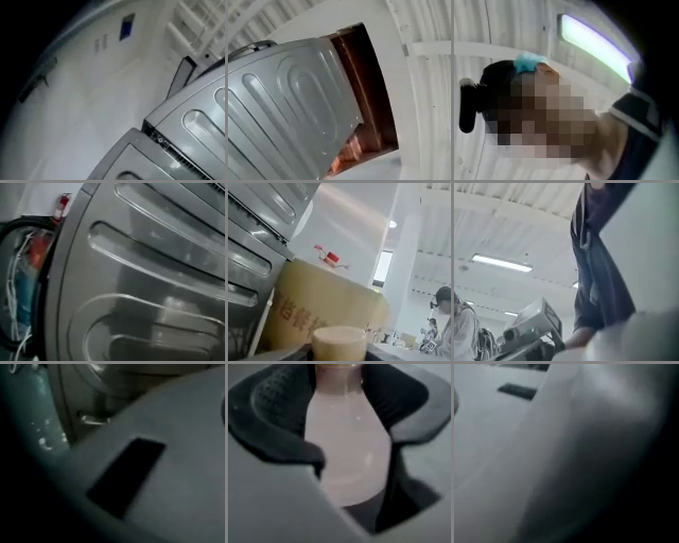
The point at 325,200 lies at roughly 1.71m from the camera.
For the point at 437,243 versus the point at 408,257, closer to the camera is the point at 408,257.
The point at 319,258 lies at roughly 0.78m from the camera.
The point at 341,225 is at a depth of 1.50m.
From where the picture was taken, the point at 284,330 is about 0.63m away.
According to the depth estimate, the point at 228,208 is 0.30m from the camera.
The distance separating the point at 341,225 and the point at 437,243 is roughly 2.54m.
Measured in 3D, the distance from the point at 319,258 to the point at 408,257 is 1.63m.
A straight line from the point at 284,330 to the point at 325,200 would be 1.50m long.
